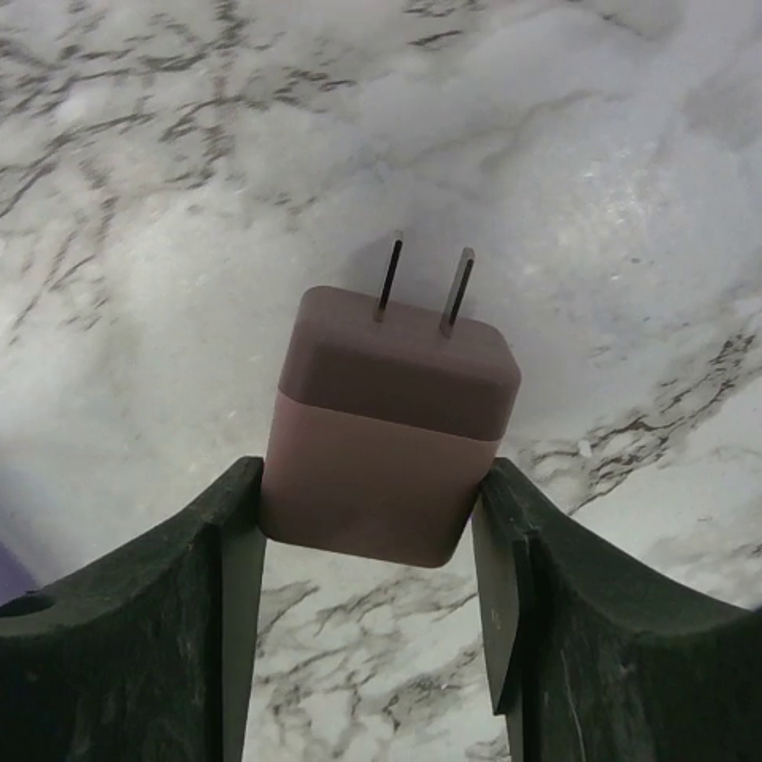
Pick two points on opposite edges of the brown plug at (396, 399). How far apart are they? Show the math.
Actual size ≈ 3.9 cm
Endpoints: (281, 378), (506, 419)
Size in the image = √((506 − 281)² + (419 − 378)²) = 229 px
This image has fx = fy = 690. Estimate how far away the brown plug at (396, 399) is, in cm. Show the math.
Depth = focal length × actual size ÷ size in the image = 690 × 3.9 ÷ 229 = 11.8 cm
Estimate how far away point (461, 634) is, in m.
0.189
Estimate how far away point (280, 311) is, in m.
0.150
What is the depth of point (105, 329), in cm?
15.1
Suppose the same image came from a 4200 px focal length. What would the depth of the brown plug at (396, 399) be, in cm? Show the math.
Depth = focal length × actual size ÷ size in the image = 4200 × 3.9 ÷ 229 = 71.5 cm
